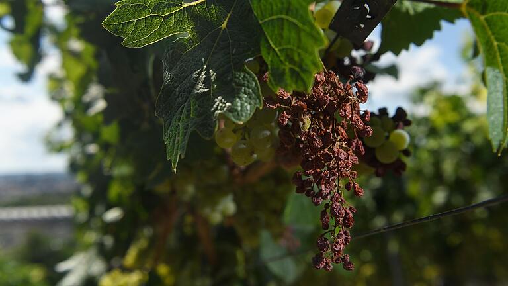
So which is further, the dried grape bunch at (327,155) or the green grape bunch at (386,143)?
The green grape bunch.
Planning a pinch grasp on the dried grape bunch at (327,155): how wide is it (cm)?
6.7 cm.
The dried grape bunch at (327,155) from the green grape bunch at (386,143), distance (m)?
0.145 m.
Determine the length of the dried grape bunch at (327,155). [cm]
15.4 cm.
